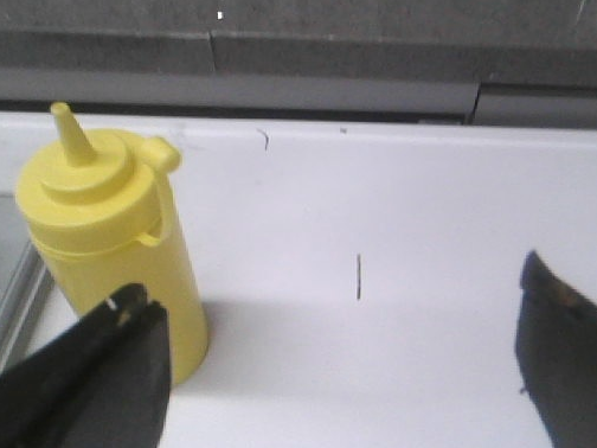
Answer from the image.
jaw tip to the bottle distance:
6.1 inches.
